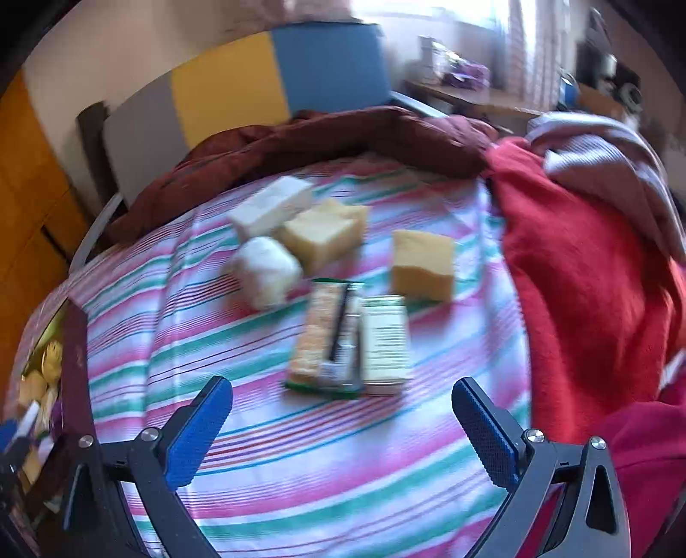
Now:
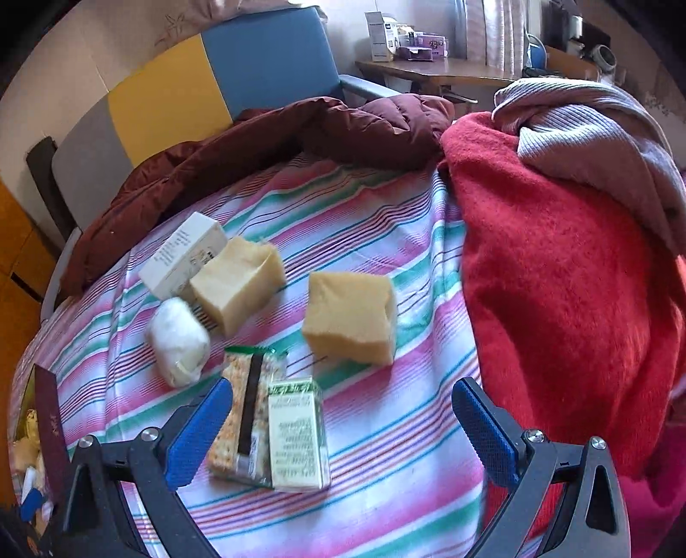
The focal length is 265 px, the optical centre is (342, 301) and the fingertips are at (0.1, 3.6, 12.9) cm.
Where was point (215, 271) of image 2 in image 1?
[310, 218]
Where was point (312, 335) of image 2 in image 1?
[399, 268]
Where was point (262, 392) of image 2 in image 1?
[350, 310]
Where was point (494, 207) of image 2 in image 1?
[527, 204]
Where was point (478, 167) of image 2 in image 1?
[516, 177]
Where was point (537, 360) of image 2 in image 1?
[559, 307]
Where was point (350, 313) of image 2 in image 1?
[429, 256]
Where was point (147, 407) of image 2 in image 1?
[214, 332]
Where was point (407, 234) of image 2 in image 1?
[461, 220]
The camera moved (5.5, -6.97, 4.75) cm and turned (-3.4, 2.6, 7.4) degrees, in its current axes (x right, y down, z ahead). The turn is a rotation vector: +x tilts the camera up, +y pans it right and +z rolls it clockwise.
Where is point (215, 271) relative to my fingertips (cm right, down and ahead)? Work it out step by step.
Same point in image 1: (310, 218)
Lens distortion: too large to triangulate
Depth ≈ 21.3 cm
Right of the camera ≈ -11.2 cm
Down from the camera ≈ -2.6 cm
From the fingertips = (right, down, depth) - fingertips = (-11.2, -2.6, 21.3) - (0.1, 3.6, 12.9) = (-11.3, -6.2, 8.4) cm
Between the fingers? no
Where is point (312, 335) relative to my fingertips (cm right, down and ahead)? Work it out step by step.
Same point in image 1: (399, 268)
Lens distortion: small
Corrected for the turn = (399, 268) rotated by (3.4, -2.6, -7.4) degrees = (381, 246)
Shift in y = 246 - 335 = -89 px
Pixels from centre = 246 - 301 = -55 px
Depth = (focal length * move down - pixels from centre * move ahead) / shift = (265 * (-6.97) - (-55) * 4.75) / (-89) = (-1847.05 - (-261.25)) / (-89) = -1585.8 / (-89) = 17.8 cm
Right of the camera = (x - centre x) * depth / focal length = (312 - 342) * 17.8 / 265 = -2.0 cm
Down from the camera = (y - centre y) * depth / focal length = (335 - 301) * 17.8 / 265 = 2.3 cm
From the fingertips = (right, down, depth) - fingertips = (-2.0, 2.3, 17.8) - (0.1, 3.6, 12.9) = (-2.1, -1.3, 4.9) cm
Between the fingers? no
